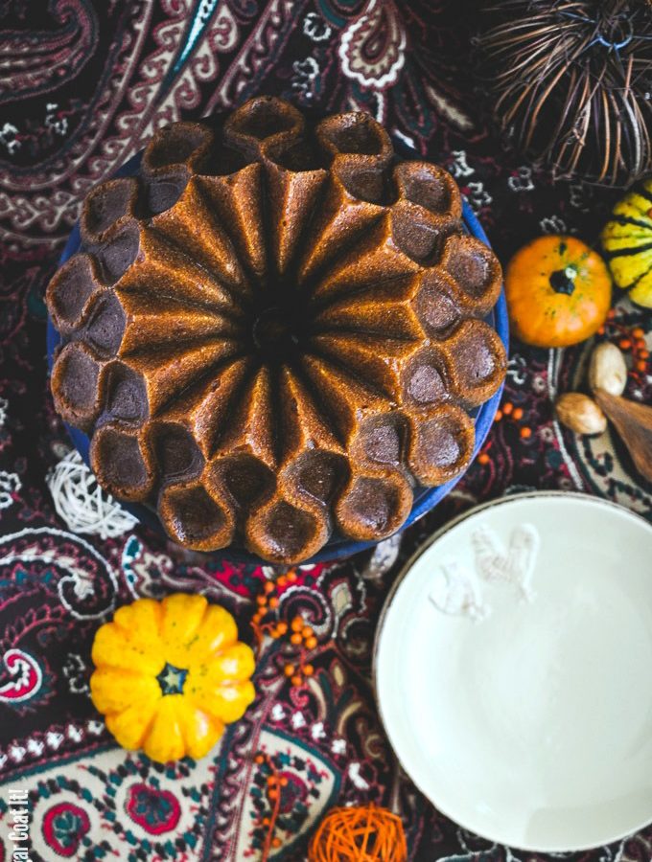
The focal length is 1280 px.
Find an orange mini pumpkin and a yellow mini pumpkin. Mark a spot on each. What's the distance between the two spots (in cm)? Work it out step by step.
Orange mini pumpkin: at (557, 291), depth ~ 76.2 cm
Yellow mini pumpkin: at (171, 675), depth ~ 77.0 cm
Gap across the image ~ 32.6 cm
Depth gap = 77.0 - 76.2 = 0.8 cm
Distance = sqrt(gap across the image**2 + depth gap**2) = sqrt(32.6**2 + 0.8**2) = 32.6 cm
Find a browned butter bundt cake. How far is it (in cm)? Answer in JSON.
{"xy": [277, 331], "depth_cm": 66.0}
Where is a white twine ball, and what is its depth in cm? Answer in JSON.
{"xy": [85, 500], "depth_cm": 79.4}
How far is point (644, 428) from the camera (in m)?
0.80
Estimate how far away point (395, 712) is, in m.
0.79
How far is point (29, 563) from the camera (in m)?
0.80
